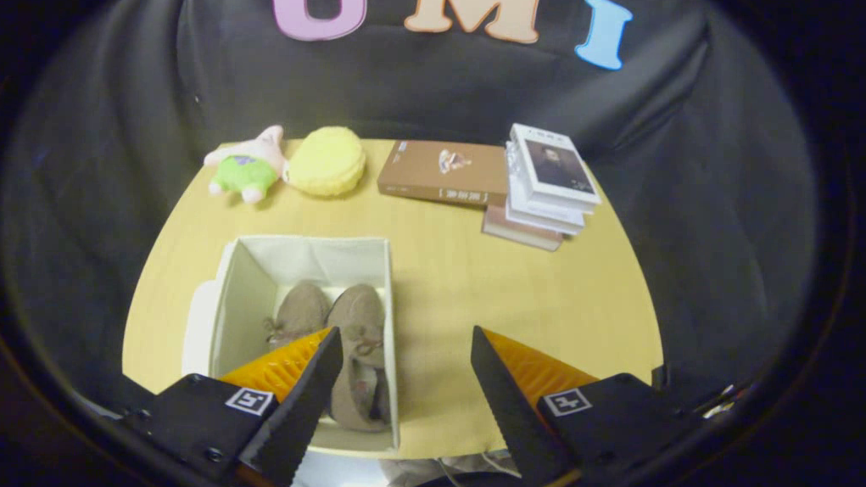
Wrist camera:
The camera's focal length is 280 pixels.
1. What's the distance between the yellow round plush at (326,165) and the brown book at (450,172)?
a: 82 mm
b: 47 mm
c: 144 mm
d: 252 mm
d
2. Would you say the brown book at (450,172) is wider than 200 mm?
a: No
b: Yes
b
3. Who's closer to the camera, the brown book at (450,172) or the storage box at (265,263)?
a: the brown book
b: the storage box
b
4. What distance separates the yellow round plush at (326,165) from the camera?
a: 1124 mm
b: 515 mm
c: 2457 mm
b
